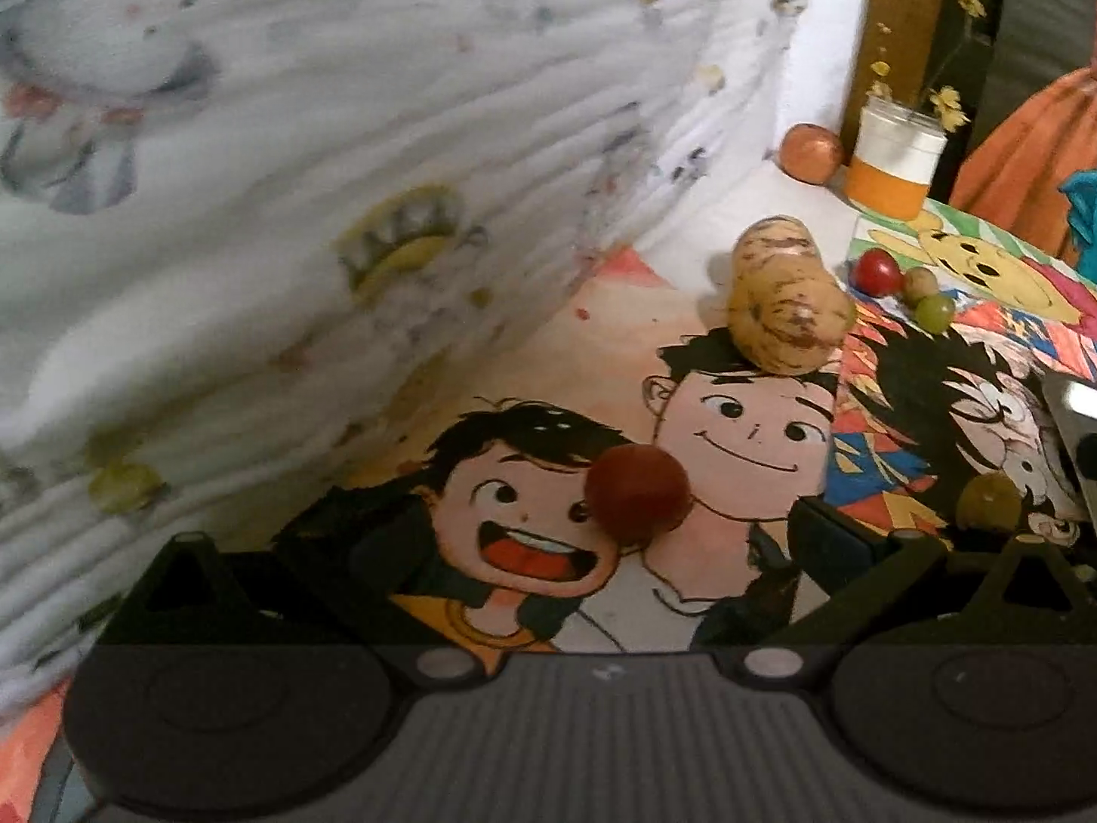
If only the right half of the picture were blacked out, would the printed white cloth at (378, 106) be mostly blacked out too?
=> no
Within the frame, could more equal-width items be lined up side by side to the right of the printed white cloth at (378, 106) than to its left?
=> yes
